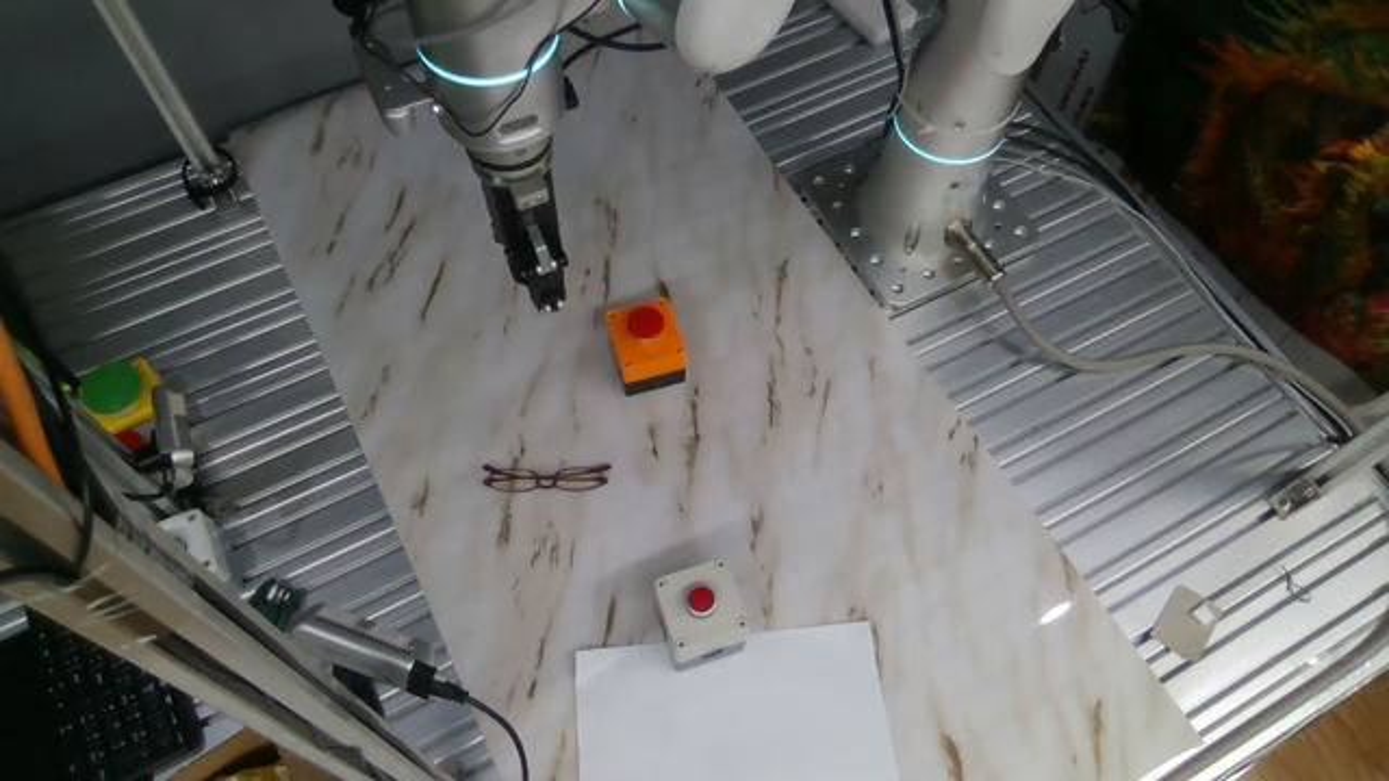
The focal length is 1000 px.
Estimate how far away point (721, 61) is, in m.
0.654
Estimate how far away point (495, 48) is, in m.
0.659
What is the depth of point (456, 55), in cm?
66.3
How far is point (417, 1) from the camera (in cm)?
63.5
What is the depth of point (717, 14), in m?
0.617
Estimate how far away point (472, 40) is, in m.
0.650
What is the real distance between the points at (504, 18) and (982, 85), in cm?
53.6
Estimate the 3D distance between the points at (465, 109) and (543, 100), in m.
0.057
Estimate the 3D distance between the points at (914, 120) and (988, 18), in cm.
17.1
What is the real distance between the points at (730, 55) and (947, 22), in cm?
39.9
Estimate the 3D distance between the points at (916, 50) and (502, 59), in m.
0.519
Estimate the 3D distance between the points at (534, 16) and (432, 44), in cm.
7.1
